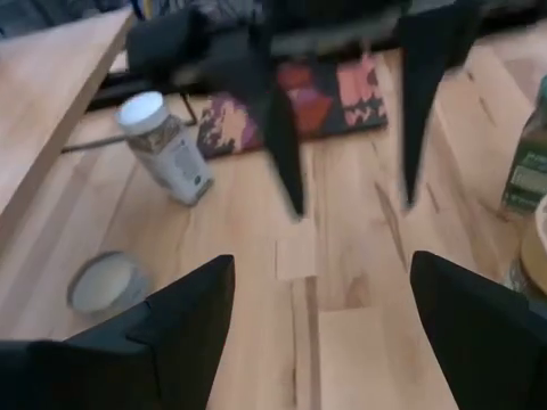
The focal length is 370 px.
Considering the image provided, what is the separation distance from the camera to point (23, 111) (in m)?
0.28

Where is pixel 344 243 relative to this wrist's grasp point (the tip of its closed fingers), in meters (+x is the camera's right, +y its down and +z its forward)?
(0.044, 0.012, 0.198)

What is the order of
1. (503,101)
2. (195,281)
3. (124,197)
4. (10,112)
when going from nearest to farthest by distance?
(195,281) < (10,112) < (503,101) < (124,197)

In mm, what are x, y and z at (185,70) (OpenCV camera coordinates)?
(-42, -65, 180)

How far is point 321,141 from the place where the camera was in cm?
39.5

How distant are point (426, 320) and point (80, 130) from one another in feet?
1.87

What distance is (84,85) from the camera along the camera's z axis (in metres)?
0.29

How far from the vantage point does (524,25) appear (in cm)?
16.4

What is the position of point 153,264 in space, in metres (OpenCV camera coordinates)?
(-0.110, 0.055, 0.346)

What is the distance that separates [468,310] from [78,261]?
1.250ft

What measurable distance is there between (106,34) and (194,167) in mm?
142

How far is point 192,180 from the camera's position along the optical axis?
14.43 inches

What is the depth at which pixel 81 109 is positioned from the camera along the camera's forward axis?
278 mm

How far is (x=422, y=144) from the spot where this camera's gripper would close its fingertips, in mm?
72

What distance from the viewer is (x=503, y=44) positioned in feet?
1.39

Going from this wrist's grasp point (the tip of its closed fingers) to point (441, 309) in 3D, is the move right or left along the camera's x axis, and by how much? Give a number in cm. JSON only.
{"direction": "right", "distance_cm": 2.4}

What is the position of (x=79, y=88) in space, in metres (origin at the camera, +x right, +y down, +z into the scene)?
(-0.144, -0.087, 0.282)

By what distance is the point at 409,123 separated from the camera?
0.14 m

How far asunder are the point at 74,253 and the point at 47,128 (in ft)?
0.57

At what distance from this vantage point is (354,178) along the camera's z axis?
0.35 meters

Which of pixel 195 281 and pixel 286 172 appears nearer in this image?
pixel 195 281

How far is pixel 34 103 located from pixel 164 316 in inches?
11.16

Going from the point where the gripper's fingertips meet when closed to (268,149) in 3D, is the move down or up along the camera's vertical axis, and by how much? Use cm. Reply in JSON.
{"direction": "up", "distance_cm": 4.5}

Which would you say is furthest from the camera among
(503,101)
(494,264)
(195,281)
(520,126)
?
(503,101)

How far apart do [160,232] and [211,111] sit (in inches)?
7.14

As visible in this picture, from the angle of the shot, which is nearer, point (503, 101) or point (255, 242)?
point (255, 242)

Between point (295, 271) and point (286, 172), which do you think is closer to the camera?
point (286, 172)
